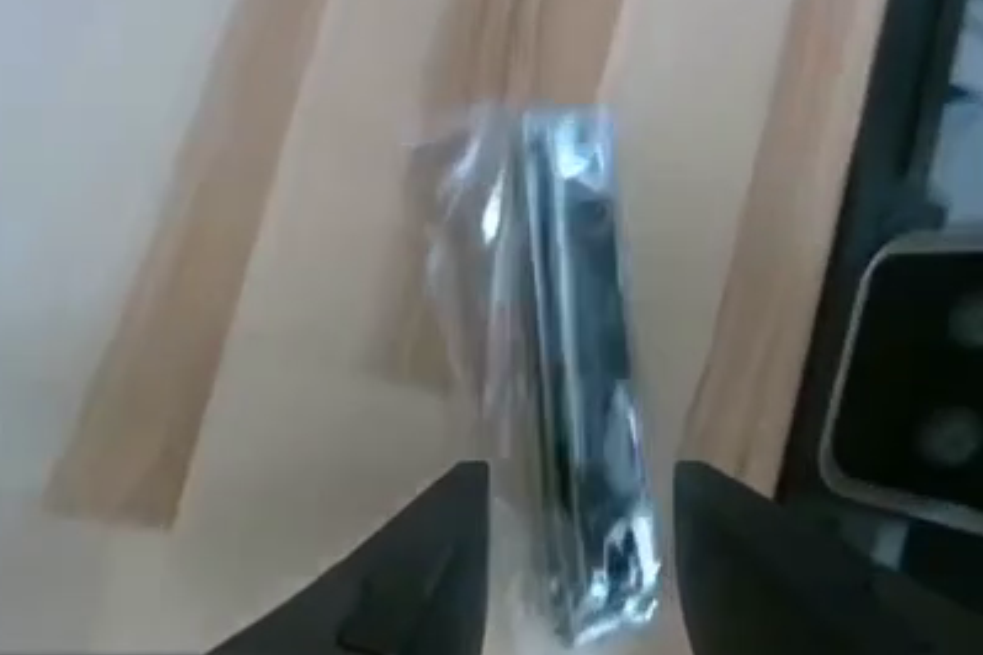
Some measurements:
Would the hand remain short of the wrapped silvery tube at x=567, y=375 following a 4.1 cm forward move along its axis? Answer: No.
